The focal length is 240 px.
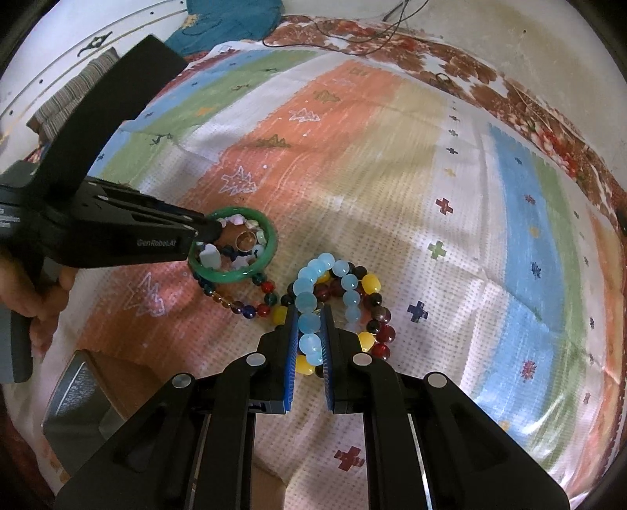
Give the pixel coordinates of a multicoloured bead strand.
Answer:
(250,308)

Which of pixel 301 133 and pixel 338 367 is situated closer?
pixel 338 367

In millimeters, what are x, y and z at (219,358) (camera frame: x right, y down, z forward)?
(-64, 69, 145)

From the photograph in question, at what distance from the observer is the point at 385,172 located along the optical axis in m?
0.224

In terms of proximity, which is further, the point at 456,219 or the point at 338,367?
the point at 456,219

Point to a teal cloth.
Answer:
(231, 28)

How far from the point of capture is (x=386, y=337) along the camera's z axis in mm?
149

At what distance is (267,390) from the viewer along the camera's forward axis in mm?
65

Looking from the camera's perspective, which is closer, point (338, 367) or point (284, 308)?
point (338, 367)

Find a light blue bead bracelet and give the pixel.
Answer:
(308, 302)

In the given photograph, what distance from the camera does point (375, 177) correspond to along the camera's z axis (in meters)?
0.220

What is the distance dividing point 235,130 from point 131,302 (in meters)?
0.219

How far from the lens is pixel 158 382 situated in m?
0.133

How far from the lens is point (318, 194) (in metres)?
0.208

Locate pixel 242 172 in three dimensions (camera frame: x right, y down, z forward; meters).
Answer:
(-0.069, -0.084, 0.221)

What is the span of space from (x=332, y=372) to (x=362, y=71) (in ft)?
1.609

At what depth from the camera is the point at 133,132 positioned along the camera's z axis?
0.853 ft

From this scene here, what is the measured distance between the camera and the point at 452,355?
0.478ft

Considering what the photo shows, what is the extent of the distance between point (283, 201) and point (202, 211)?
75 mm

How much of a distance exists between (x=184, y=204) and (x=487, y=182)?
34.5 cm
